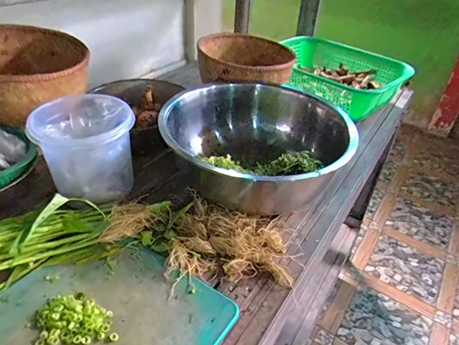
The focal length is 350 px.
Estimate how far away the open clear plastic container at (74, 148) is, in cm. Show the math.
Edges: (26, 123), (134, 123)
Physical size ≈ 20.9 cm
Apparent size = 134 - 26 = 108 px
Distance from the camera = focal length * physical size / apparent size = 350 * 20.9 / 108 = 67.7 cm
